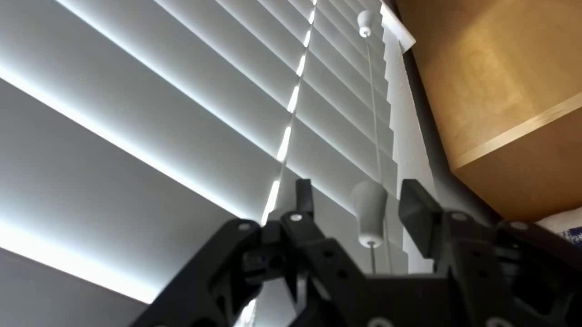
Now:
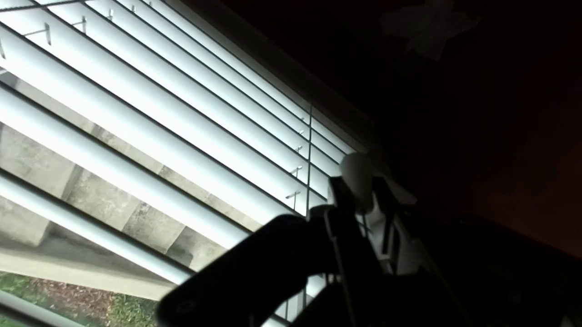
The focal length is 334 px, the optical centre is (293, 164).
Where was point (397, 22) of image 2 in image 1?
out of view
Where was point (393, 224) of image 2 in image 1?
on the gripper
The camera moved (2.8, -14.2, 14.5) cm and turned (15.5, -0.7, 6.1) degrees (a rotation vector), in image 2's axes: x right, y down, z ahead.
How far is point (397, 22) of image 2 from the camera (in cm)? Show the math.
Same point in image 1: out of view, so can't triangulate
Estimated depth ≈ 86.7 cm
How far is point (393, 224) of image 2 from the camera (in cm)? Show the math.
Same point in image 1: it moves with the camera, so can't triangulate
Estimated depth ≈ 12.7 cm
